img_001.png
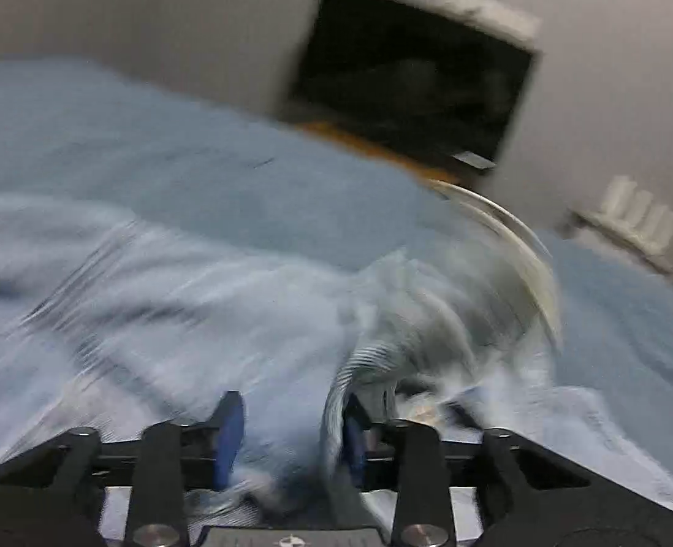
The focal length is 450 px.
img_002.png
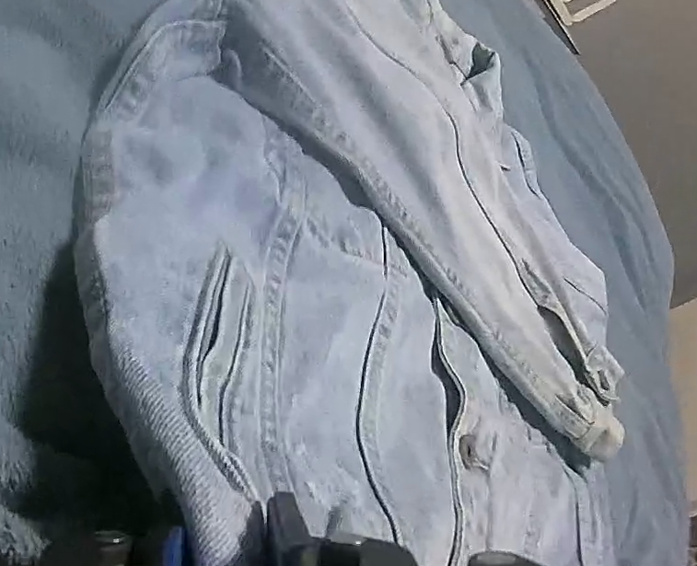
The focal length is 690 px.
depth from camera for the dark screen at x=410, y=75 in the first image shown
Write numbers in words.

five feet

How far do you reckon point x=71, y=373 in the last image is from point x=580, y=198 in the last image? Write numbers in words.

three feet

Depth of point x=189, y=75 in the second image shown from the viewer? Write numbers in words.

one foot

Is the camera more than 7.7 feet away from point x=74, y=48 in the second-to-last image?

no

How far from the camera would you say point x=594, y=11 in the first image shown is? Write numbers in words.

four feet

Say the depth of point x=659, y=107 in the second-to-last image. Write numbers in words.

five feet

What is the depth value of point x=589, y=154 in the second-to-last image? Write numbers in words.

five feet

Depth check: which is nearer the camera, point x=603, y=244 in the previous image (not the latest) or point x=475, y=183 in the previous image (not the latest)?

point x=603, y=244 in the previous image (not the latest)

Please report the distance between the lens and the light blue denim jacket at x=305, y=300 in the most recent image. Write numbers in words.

one foot

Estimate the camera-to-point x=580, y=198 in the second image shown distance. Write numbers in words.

three feet

